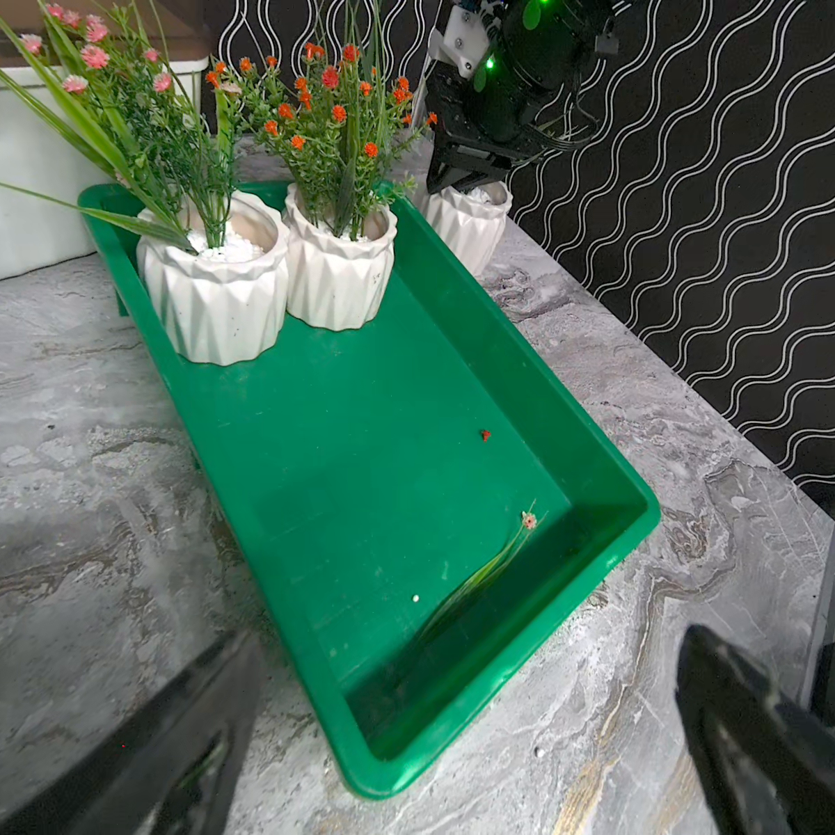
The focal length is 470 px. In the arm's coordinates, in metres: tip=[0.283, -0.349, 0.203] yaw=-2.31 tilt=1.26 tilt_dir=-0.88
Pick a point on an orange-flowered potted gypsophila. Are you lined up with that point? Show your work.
Orange-flowered potted gypsophila: at (335, 123)
Going straight down, the gripper lands at: (346, 763)
Error right in the image: about -0.080 m
Error up in the image: about 0.283 m
Image right, in the arm's axes = (cos(yaw), sin(yaw)) = (cos(-2.31), sin(-2.31)) = (-0.674, -0.739)
Image up, in the arm's axes = (-sin(yaw), cos(yaw)) = (0.739, -0.674)
Move = error right * image right + error up * image up = -0.080 * (-0.674, -0.739) + 0.283 * (0.739, -0.674) = (0.263, -0.132) m
Goal = tip + move = (0.283, -0.349) + (0.263, -0.132) = (0.546, -0.481) m
Length of the move = sqrt(0.263^2 + (-0.132)^2) = 0.294 m
Lined up (within 0.02 m)? 0.294 >= 0.02, so no
